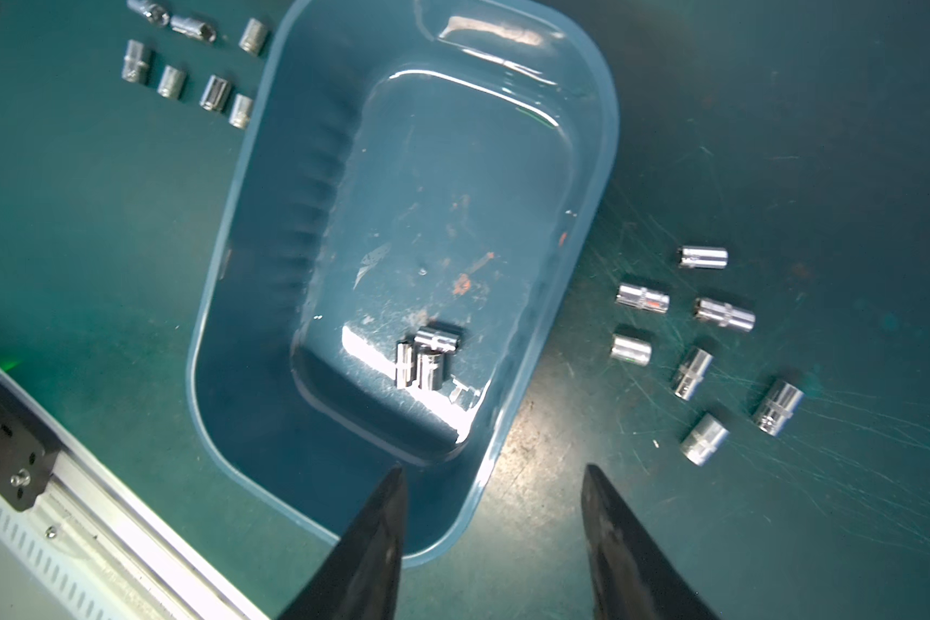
**Question:** How much distance separates the camera from the aluminium rail at (115, 522) in inches?
**Answer:** Approx. 11.9 inches

**Question:** In the camera's picture, would you move the gripper up or down to point at the aluminium rail at (115, 522)?
**Answer:** Down

**Question:** The aluminium rail at (115, 522): left or right of the hand?
**Answer:** Left

